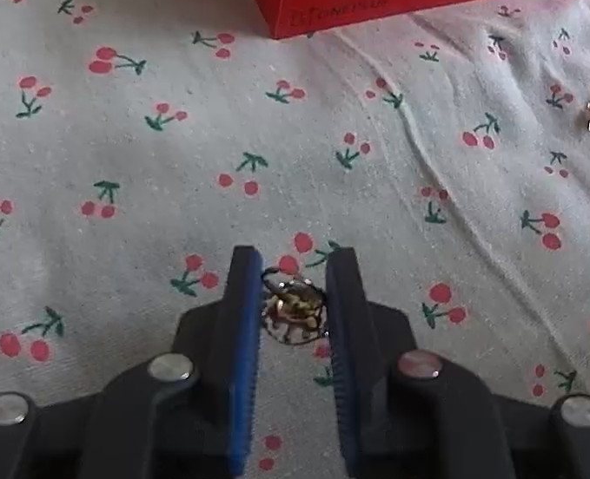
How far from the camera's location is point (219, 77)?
0.163 m

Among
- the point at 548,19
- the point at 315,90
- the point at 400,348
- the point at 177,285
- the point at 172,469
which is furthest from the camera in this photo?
the point at 548,19

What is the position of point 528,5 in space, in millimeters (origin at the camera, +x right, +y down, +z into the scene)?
(106, -101, 206)

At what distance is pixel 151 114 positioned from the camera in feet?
0.501

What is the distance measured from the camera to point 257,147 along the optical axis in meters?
0.155

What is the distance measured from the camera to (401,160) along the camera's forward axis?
164mm

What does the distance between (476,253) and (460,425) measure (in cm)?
9.3

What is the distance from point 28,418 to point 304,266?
0.295ft

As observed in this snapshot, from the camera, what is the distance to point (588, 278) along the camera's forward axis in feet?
0.505

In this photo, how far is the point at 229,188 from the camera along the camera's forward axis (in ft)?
0.489

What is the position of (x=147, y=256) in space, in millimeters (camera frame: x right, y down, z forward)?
(-39, 5, 139)

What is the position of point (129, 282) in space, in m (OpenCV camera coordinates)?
(-0.043, 0.012, 0.136)

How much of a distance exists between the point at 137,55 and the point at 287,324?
3.84 inches

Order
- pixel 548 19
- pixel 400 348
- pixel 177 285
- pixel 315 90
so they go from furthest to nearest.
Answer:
pixel 548 19 > pixel 315 90 > pixel 177 285 > pixel 400 348

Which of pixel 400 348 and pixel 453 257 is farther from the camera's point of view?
pixel 453 257

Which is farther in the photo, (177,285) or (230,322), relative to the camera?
(177,285)

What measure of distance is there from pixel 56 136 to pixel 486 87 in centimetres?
14.9

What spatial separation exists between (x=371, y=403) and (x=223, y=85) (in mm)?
117

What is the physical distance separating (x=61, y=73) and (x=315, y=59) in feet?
0.282

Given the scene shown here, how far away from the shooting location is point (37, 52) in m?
0.155

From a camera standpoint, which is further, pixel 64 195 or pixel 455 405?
pixel 64 195

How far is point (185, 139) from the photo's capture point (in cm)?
15.2

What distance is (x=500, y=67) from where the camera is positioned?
0.615ft
